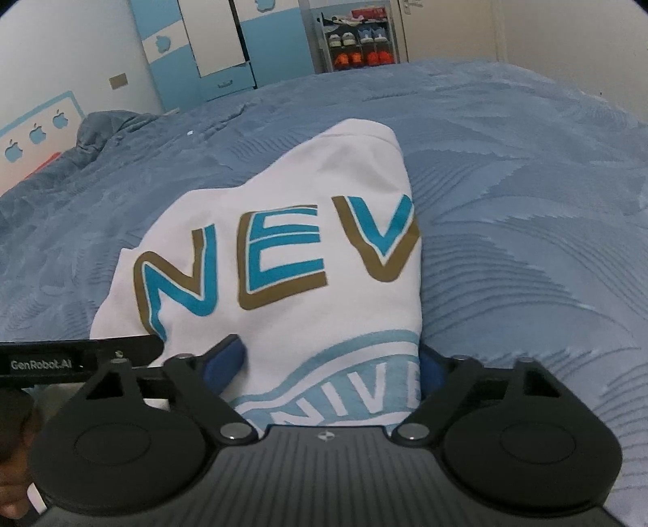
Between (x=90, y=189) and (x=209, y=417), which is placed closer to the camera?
(x=209, y=417)

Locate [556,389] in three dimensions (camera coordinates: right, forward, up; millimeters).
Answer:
(62, 60, -31)

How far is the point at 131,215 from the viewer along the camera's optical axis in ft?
1.166

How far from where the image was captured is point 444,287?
150 millimetres

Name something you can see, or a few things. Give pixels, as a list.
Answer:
- printed emblem [344,389]

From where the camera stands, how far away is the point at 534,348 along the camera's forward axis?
111 mm

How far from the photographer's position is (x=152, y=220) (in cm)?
31.6

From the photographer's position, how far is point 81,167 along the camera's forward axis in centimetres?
83.9

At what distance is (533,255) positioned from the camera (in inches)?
5.79

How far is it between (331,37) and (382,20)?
15.59 inches

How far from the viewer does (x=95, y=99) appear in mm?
1166

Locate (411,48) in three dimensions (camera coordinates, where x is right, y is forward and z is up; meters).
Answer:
(0.647, 1.768, 1.679)

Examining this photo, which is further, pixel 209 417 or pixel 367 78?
pixel 367 78

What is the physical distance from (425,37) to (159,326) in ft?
8.216

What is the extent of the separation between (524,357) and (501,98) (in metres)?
0.459

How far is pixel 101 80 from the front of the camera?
1.172 m

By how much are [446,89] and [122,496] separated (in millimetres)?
633

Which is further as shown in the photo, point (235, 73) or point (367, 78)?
point (235, 73)
